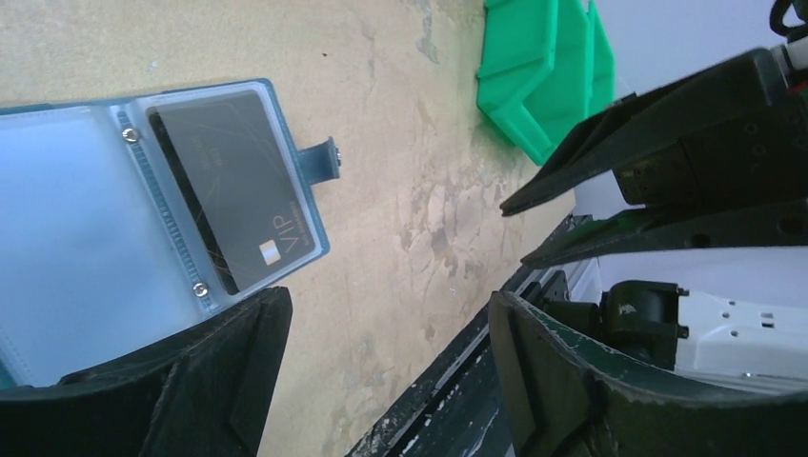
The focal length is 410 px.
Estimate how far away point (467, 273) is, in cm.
39.0
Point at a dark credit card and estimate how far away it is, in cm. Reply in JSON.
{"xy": [217, 140], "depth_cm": 18.8}
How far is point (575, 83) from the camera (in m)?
0.47
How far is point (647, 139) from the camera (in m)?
0.18
